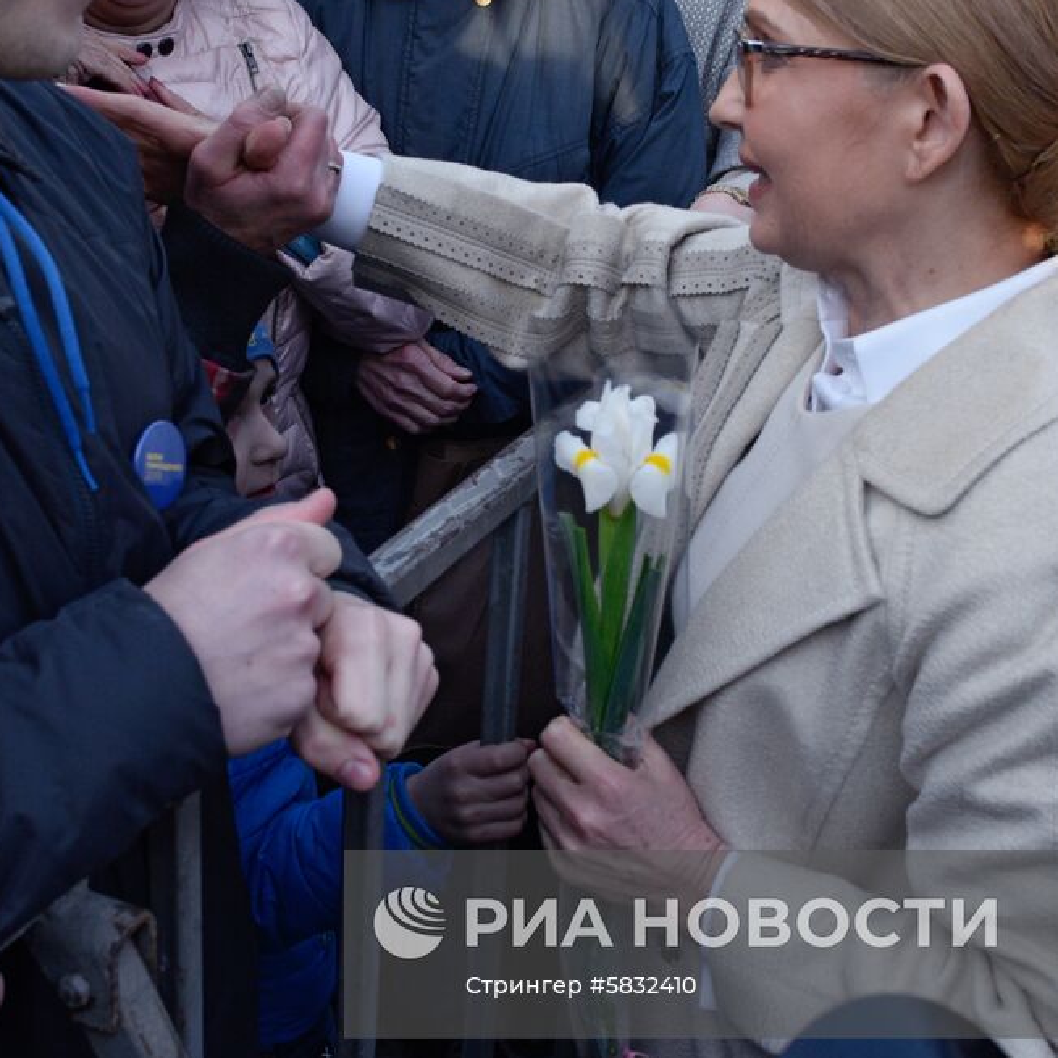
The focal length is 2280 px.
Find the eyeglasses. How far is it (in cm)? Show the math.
Pixel: (795, 50)
Edges: (738, 57), (915, 63)
Size in pixels = sqrt((915 - 738)**2 + (63 - 57)**2) = 177 px
Actual size ~ 11.9 cm
Distance = focal length * actual size / size in pixels = 2280 * 11.9 / 177 = 153.3 cm
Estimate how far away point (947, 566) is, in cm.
141.5
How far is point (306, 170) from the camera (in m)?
1.735
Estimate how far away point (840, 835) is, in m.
1.482
